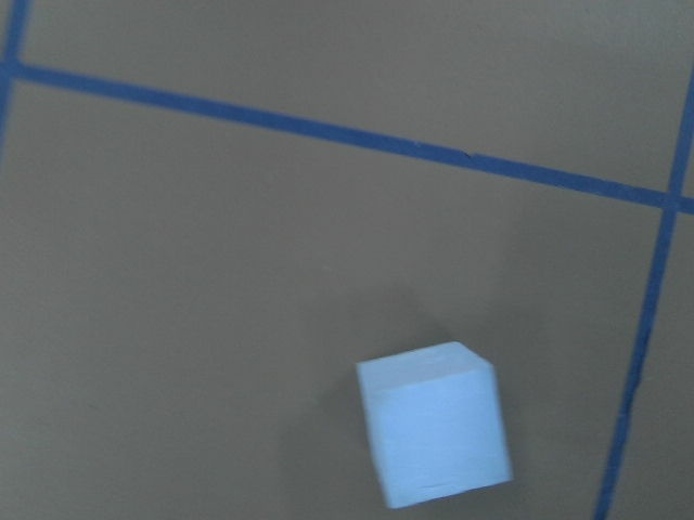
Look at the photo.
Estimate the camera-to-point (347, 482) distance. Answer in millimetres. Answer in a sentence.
The estimated depth of point (347, 482) from the camera is 319 millimeters.
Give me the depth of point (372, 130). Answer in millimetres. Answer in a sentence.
The distance between the lens and point (372, 130) is 313 millimeters.
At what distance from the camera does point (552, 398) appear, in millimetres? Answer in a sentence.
Along the camera's viewing axis, point (552, 398) is 326 millimeters out.
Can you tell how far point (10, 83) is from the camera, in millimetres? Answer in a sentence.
Point (10, 83) is at a depth of 297 millimeters.
